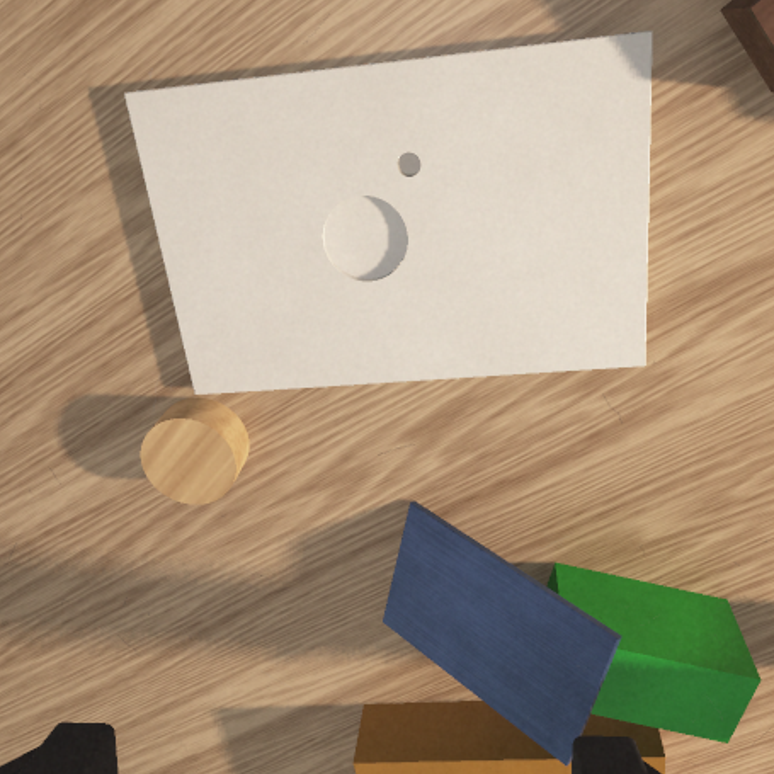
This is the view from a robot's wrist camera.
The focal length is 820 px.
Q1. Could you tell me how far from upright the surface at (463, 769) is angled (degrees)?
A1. 88

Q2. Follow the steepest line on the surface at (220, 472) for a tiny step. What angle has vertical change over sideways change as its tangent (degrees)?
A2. 0

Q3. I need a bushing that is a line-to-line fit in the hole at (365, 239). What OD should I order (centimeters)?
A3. 4

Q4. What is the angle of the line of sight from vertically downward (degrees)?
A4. 24

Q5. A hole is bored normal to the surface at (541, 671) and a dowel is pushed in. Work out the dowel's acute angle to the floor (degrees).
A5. 53

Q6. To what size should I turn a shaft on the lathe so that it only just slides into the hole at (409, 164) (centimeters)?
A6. 1

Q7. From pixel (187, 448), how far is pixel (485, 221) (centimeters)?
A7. 18

